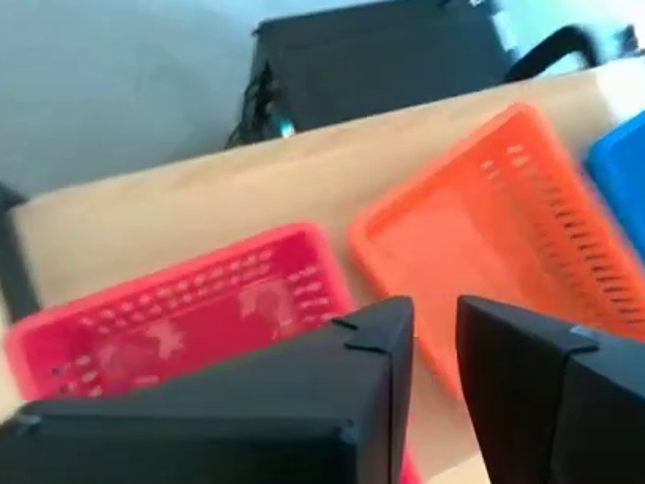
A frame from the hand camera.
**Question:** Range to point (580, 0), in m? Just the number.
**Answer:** 1.577

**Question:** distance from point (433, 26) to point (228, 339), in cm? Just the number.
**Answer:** 76.4

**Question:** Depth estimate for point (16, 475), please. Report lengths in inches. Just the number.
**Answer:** 1.6

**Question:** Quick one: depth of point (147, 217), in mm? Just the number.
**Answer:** 255

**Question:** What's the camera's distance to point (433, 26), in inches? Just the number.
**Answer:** 33.3

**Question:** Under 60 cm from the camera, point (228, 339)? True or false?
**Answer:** True.

